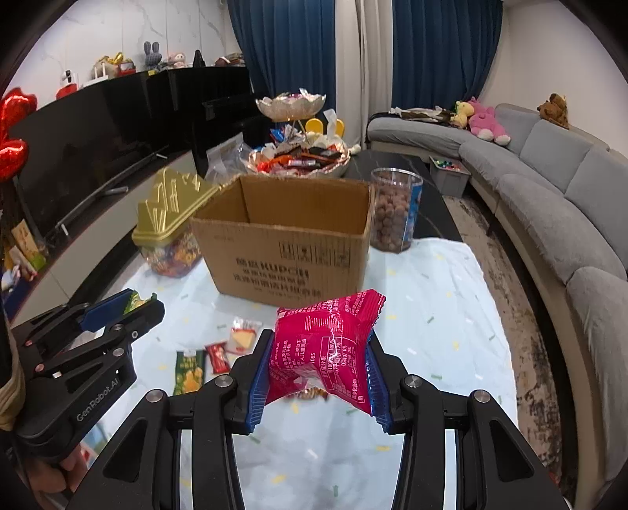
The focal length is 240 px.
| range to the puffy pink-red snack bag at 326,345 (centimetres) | 8.8 |
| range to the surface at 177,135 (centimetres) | 144.9 |
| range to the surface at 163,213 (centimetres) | 37.1 |
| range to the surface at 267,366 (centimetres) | 9.2 |
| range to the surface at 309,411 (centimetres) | 25.2 |
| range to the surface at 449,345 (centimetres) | 30.0 |
